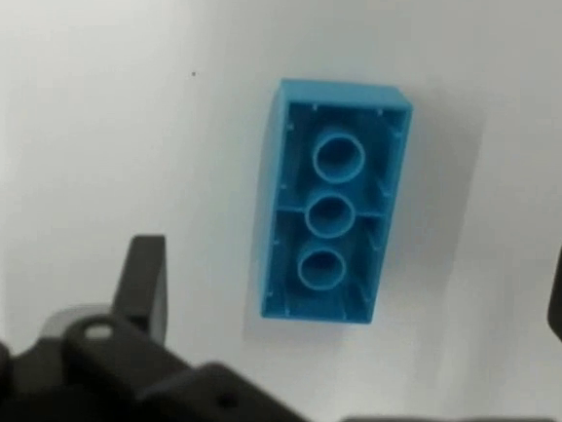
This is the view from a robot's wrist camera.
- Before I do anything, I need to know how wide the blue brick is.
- Approx. 34 mm
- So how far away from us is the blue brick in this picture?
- Approx. 209 mm
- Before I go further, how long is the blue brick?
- Approx. 68 mm
